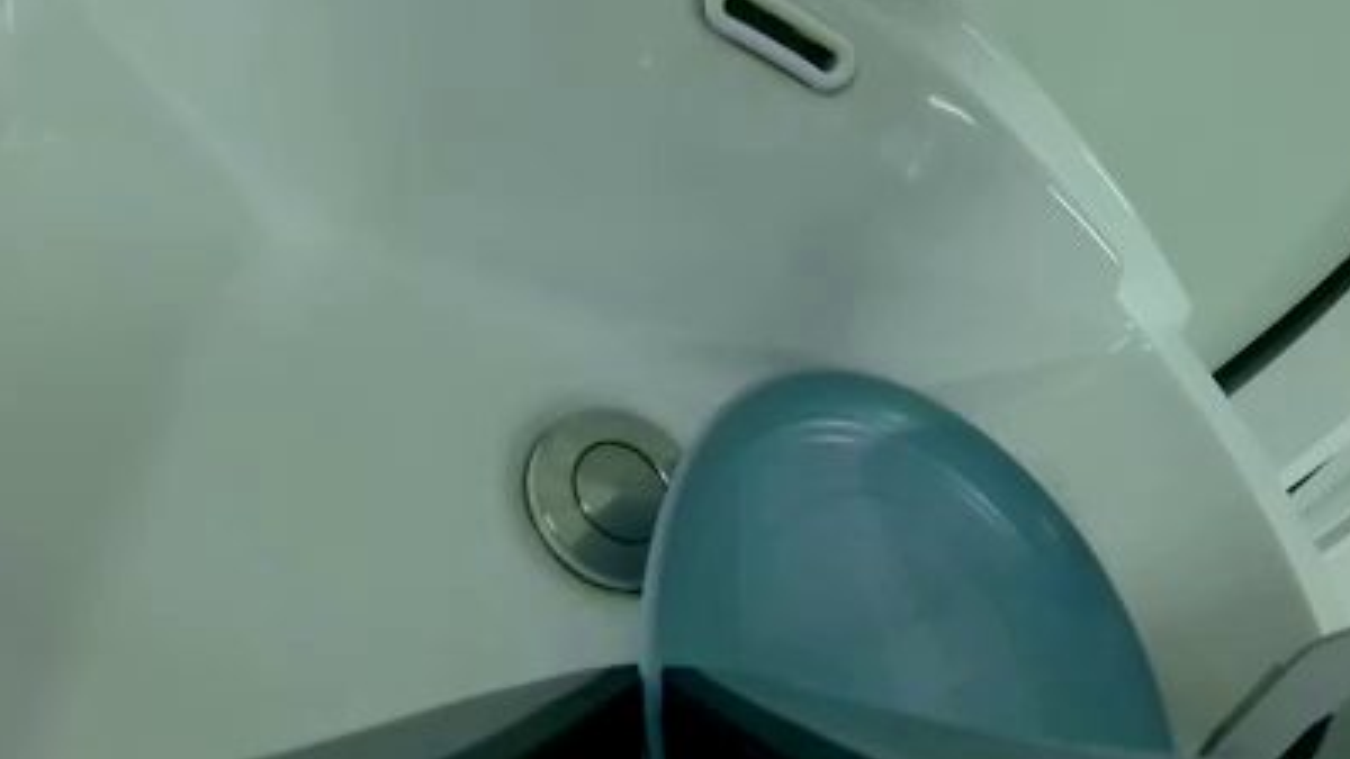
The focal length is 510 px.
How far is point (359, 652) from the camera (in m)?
0.104
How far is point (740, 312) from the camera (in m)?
0.185
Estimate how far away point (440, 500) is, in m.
0.130
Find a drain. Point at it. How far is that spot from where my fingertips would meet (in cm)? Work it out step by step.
Where the fingertips would meet: at (676, 645), depth ≈ 11.0 cm
Drain: at (595, 473), depth ≈ 15.4 cm
Forward = object depth - fingertip depth = 15.4 - 11.0 = 4.4 cm
Right of the fingertips ≈ -2.2 cm
Down from the fingertips ≈ -3.4 cm
Distance = √(forward² + right² + down²) = √(4.4² + (-2.2)² + (-3.4)²) = 6.0 cm
